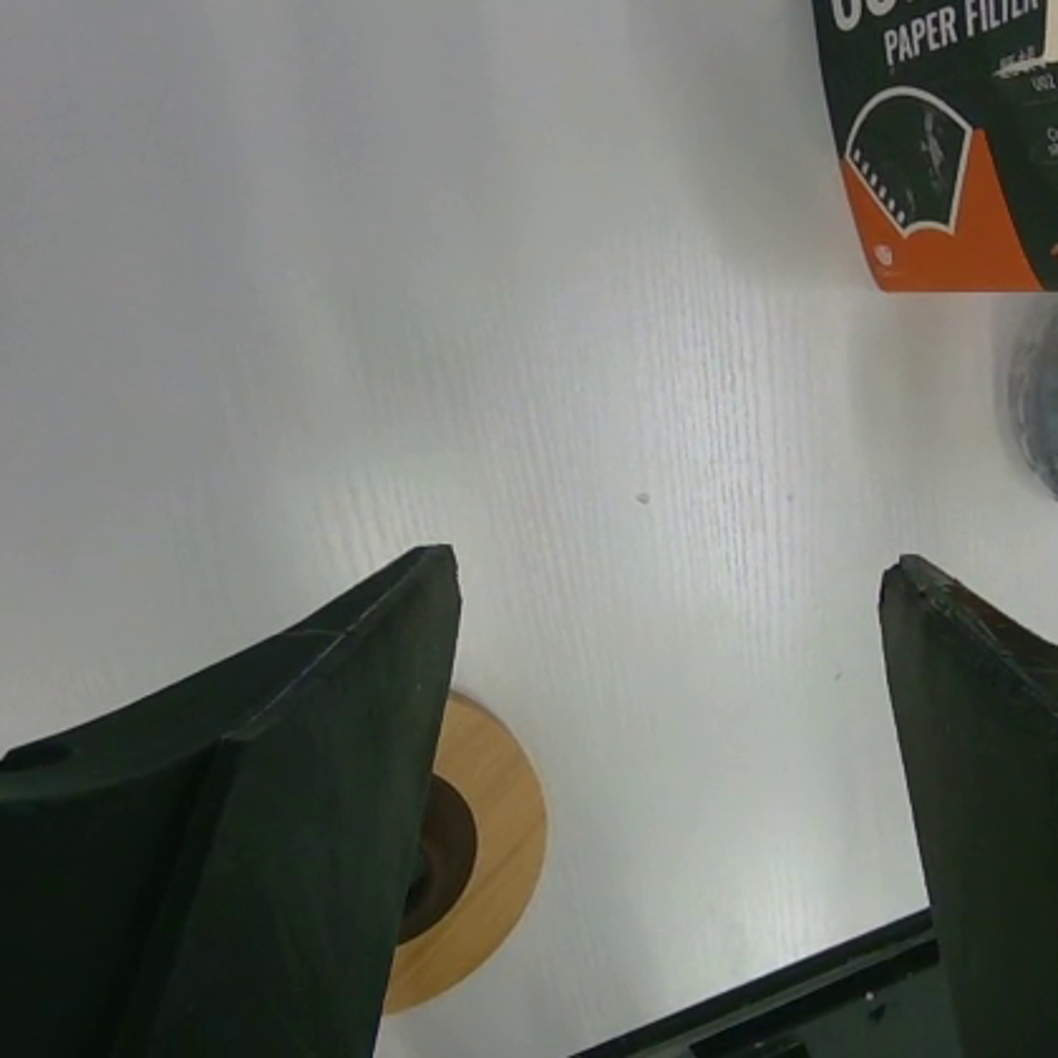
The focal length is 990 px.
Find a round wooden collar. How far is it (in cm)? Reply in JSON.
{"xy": [484, 769], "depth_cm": 34.4}
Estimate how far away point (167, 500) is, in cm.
30.2
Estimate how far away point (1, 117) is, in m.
0.270
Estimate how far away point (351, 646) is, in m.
0.104
